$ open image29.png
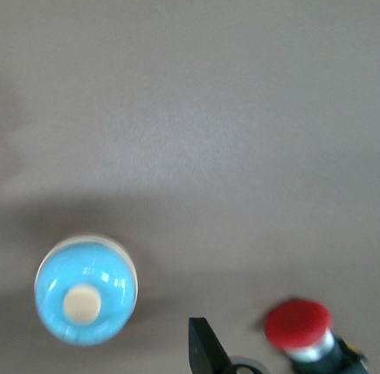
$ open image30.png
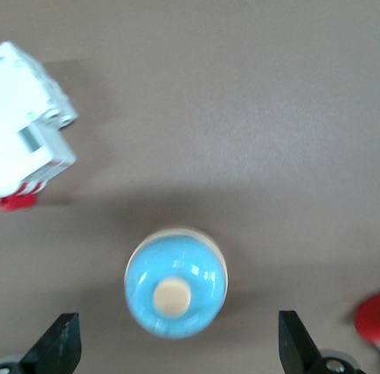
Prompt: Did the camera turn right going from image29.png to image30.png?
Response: No

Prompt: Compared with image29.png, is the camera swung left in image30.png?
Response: Yes

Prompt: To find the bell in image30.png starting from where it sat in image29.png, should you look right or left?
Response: Right

